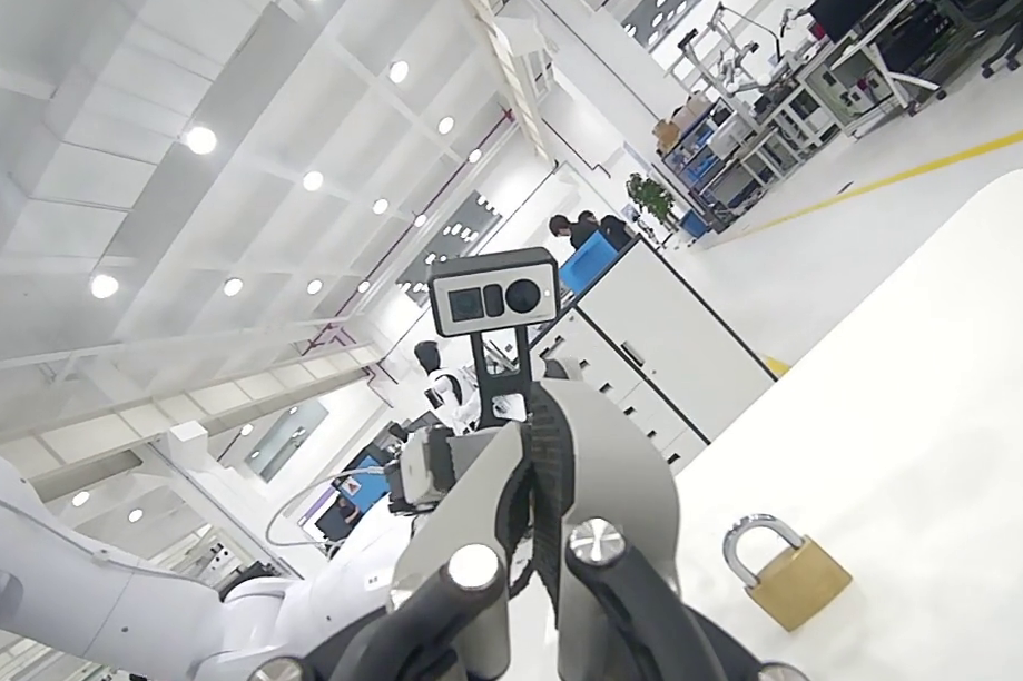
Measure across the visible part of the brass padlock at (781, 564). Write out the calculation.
Physical size ≈ 4.5 cm
Edge pixels: (751, 597), (807, 537)
Apparent size = sqrt((807 - 751)^2 + (597 - 537)^2) = 82 px
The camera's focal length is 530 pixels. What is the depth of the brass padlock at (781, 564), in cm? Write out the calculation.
Depth = focal length * physical size / apparent size = 530 * 4.5 / 82 = 29.1 cm
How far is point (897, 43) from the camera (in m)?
3.914
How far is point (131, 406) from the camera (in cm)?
523.2
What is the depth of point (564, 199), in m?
6.515
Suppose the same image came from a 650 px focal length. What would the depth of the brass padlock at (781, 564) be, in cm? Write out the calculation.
Depth = focal length * physical size / apparent size = 650 * 4.5 / 82 = 35.7 cm
